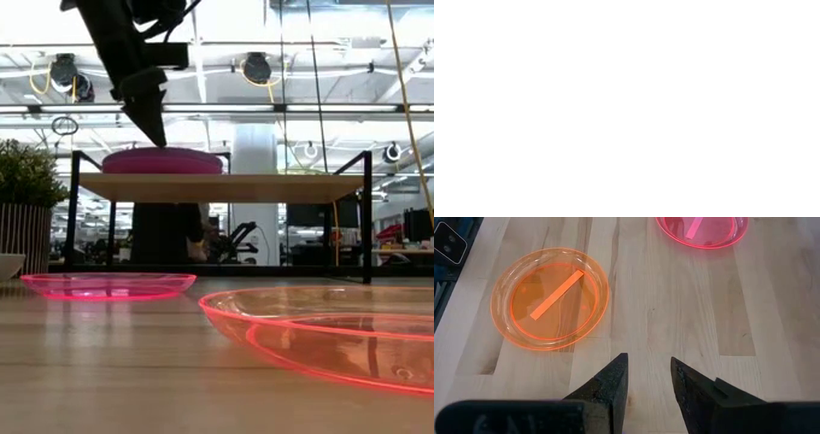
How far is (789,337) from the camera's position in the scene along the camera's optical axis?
10.18 inches

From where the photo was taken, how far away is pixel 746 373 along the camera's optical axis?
240 mm

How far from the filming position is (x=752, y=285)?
288 millimetres

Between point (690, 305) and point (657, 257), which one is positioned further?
point (657, 257)

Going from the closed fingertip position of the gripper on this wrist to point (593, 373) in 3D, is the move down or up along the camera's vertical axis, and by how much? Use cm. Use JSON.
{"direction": "down", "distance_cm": 3.8}

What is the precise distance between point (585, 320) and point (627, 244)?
14.2cm

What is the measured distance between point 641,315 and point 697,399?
0.199 m

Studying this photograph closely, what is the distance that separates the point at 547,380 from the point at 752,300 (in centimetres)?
29.6

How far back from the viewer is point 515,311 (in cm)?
26.5

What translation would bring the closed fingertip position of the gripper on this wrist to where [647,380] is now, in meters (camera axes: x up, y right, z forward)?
(-0.047, 0.011, 0.126)

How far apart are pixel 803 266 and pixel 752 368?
7.67 inches

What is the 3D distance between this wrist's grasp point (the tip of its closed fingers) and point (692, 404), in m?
0.038

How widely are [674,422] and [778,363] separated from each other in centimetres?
15.3

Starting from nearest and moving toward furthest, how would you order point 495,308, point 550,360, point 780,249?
point 550,360 → point 495,308 → point 780,249

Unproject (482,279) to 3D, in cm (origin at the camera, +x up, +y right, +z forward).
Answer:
(6.9, -21.5, 28.4)

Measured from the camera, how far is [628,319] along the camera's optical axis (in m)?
0.264

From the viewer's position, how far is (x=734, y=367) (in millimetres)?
243

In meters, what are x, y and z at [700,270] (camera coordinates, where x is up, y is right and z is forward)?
(0.085, 0.109, 0.296)

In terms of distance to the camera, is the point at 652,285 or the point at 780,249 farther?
the point at 780,249

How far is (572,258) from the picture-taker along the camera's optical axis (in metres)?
0.299

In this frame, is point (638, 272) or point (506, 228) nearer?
point (638, 272)

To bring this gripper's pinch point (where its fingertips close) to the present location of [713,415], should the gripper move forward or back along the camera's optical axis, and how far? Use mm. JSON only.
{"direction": "back", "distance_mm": 48}

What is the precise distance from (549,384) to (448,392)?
0.117m

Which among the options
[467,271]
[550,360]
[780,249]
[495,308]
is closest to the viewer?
[550,360]

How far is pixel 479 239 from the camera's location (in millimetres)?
311

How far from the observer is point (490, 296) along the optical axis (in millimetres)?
274

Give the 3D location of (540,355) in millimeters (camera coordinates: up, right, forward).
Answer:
(-37, -110, 244)
